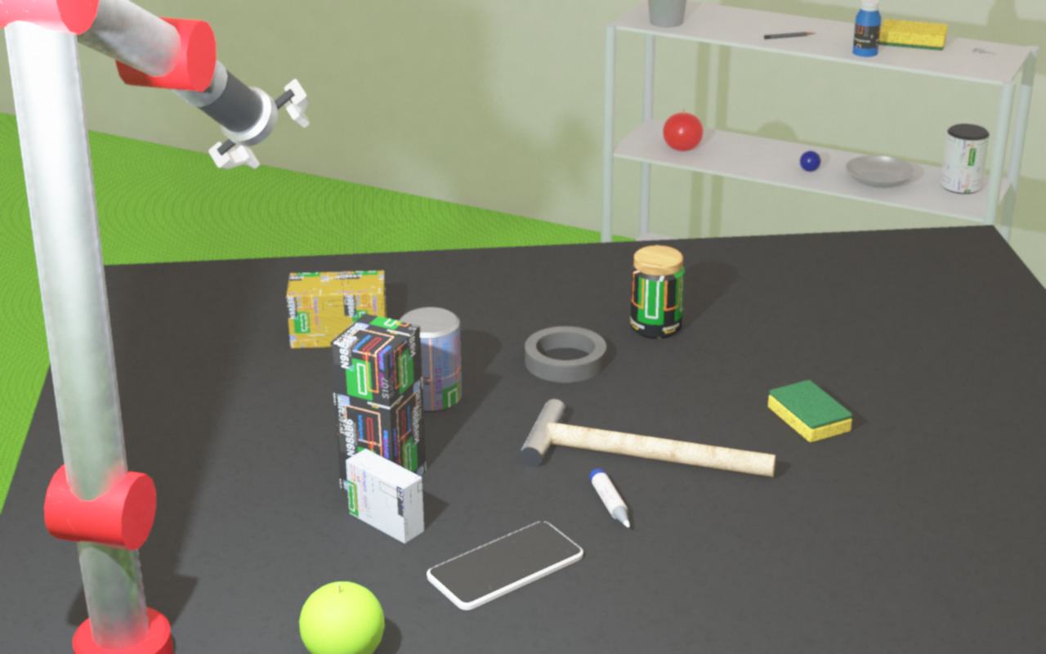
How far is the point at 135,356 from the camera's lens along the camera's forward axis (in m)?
2.119

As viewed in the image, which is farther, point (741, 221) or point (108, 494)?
point (741, 221)

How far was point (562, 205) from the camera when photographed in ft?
15.134

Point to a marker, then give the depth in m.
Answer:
[610, 495], 1.802 m

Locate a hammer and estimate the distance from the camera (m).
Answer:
(635,445), 1.887 m

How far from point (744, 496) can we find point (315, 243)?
2866mm

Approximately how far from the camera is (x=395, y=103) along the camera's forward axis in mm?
4717

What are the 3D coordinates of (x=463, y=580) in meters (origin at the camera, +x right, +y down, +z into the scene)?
(-0.061, 0.262, 1.685)

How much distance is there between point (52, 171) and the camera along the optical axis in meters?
1.331

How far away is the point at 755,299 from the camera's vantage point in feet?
7.378

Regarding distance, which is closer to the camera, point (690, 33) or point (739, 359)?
point (739, 359)

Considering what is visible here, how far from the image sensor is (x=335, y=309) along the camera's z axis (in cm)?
211.2

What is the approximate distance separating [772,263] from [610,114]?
81.5 centimetres

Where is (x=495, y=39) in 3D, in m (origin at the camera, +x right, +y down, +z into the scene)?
(-0.075, -0.788, 4.474)

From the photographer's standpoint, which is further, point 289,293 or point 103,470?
point 289,293

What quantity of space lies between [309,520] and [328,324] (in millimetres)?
392

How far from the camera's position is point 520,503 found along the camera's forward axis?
182.0 cm

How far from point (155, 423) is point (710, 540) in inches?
27.25

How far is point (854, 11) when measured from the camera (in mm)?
3987
